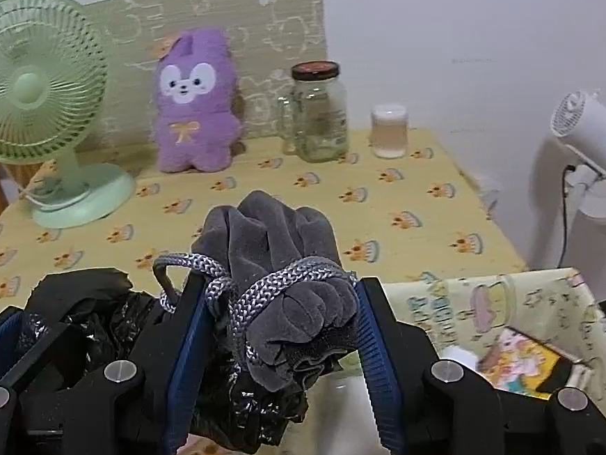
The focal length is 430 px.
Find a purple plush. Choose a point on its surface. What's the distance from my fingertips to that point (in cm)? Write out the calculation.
Where the fingertips would meet: at (286, 300), depth: about 12.9 cm
Purple plush: at (195, 77), depth: about 62.4 cm
Forward = object depth - fingertip depth = 62.4 - 12.9 = 49.5 cm
Right of the fingertips: about -13.3 cm
Down from the fingertips: about -19.3 cm
Distance = sqrt(forward^2 + right^2 + down^2) = sqrt(49.5^2 + (-13.3)^2 + (-19.3)^2) = 54.8 cm
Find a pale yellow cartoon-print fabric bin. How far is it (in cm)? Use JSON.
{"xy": [550, 306], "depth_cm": 25.2}
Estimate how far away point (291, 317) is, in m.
0.10
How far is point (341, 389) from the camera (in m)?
0.27
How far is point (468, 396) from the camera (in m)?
0.07
